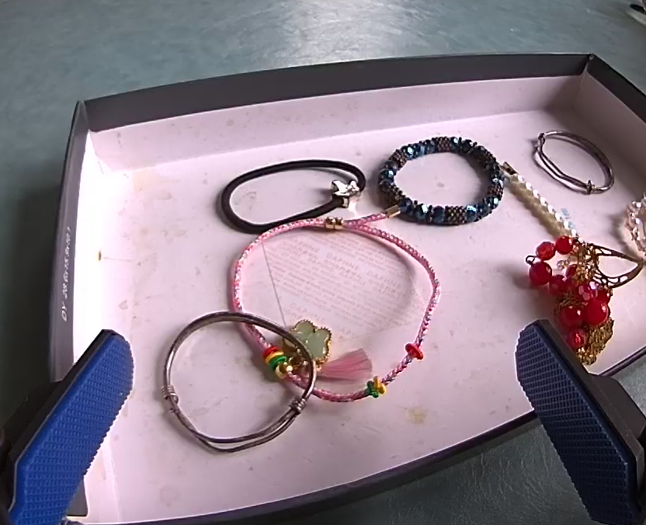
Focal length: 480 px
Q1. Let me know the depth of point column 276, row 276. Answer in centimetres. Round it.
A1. 18

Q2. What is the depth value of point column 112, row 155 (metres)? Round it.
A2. 0.20

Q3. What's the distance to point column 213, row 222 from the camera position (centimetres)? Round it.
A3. 19

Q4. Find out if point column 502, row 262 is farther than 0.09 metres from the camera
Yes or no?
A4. yes

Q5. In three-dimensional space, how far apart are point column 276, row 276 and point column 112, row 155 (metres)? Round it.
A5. 0.10

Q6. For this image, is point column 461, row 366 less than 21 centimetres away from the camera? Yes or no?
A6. yes

